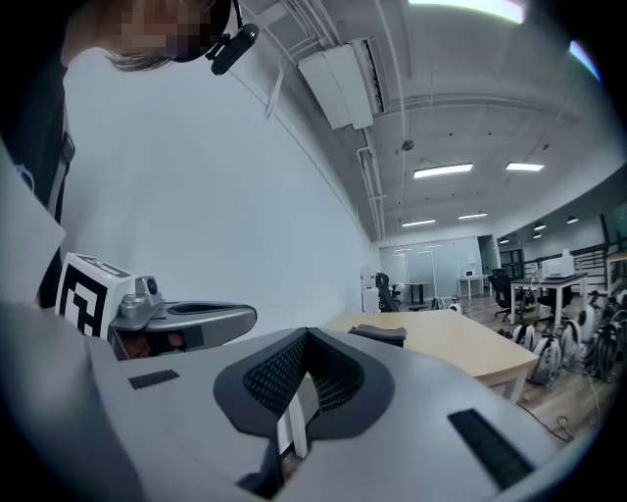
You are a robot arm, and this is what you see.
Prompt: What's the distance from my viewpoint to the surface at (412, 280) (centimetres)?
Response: 418.7 cm from the camera.

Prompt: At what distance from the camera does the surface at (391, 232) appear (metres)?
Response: I'd estimate 4.772 m.

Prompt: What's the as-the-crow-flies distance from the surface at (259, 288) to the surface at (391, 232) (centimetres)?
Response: roughly 518.3 cm

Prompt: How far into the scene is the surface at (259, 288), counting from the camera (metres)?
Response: The surface at (259, 288) sits about 0.587 m away.

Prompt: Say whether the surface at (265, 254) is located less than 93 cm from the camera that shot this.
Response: yes

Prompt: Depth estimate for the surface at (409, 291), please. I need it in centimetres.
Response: The camera is 418.8 cm from the surface at (409, 291).

